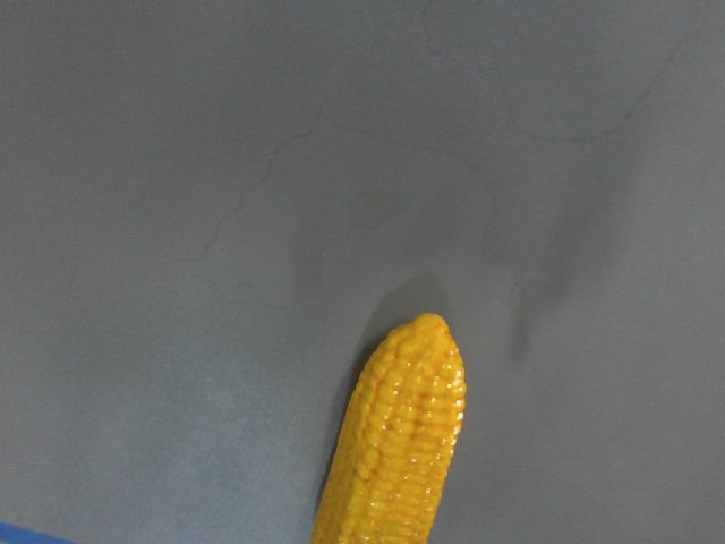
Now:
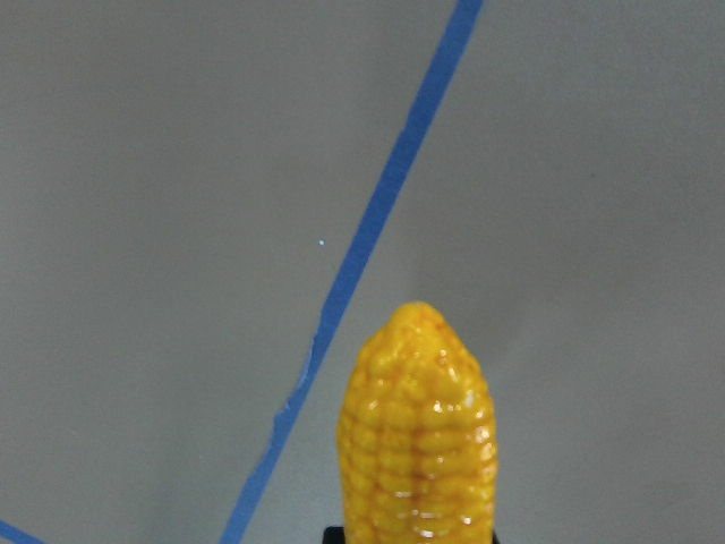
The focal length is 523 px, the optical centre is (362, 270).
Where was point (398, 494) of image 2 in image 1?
moved
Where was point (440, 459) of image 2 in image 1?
moved
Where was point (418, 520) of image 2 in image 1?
moved
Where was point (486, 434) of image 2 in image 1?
moved
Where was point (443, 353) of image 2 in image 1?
moved
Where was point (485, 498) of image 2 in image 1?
moved
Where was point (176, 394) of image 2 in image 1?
out of view
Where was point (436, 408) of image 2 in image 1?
moved
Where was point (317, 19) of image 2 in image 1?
out of view
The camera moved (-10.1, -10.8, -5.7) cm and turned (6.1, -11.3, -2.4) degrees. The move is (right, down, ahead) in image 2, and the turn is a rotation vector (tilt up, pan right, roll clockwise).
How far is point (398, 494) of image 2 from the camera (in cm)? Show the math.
Match in image 1: it moved, so can't triangulate
Depth ~ 15.7 cm
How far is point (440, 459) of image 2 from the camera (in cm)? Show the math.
Match in image 1: it moved, so can't triangulate
Depth ~ 15.6 cm
